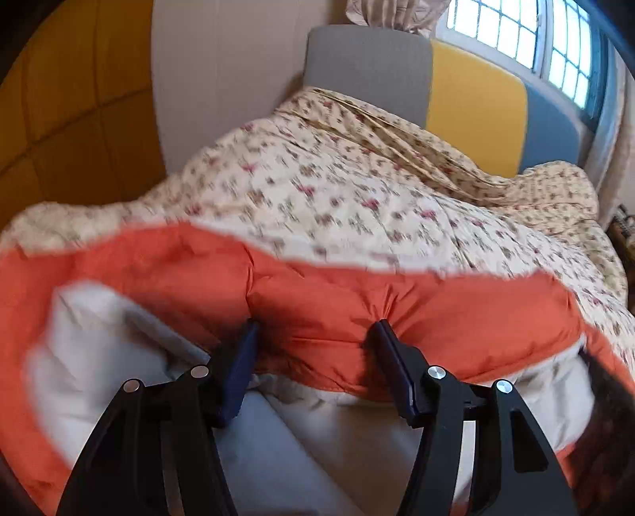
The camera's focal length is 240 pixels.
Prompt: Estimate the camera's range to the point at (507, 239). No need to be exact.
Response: 14 inches

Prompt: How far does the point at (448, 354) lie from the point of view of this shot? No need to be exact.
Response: 4 inches

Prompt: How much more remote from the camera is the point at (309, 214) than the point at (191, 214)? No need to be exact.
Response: 2 inches

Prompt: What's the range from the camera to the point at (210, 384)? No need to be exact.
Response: 3 inches

